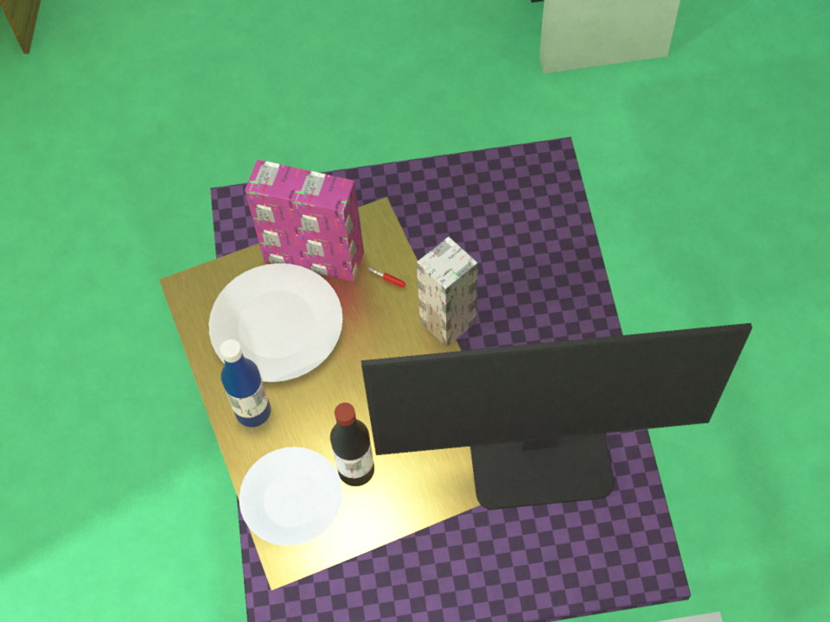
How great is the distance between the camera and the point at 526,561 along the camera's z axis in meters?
1.897

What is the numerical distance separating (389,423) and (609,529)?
1.322ft

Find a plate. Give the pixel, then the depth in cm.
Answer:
(290,496), 195.4 cm

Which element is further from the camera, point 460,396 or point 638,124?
point 638,124

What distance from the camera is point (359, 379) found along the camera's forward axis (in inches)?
80.78

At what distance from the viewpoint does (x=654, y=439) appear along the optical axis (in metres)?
2.675

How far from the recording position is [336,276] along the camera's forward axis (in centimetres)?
214.3

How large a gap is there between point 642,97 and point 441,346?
1.317m

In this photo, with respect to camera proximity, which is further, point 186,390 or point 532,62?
point 532,62

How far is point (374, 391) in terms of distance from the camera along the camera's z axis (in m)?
1.696

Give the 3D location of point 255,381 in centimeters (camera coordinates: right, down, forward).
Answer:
(-24.7, 10.9, 190.0)

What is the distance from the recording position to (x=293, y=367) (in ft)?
6.736

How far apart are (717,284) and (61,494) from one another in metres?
1.553

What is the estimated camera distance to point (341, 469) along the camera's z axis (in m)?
1.913

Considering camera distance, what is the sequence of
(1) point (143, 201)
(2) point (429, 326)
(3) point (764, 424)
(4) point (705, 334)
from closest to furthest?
1. (4) point (705, 334)
2. (2) point (429, 326)
3. (3) point (764, 424)
4. (1) point (143, 201)

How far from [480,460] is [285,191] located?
20.97 inches

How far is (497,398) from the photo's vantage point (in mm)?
1756

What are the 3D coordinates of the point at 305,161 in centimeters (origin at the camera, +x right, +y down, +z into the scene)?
(-27.3, -37.2, 305.4)
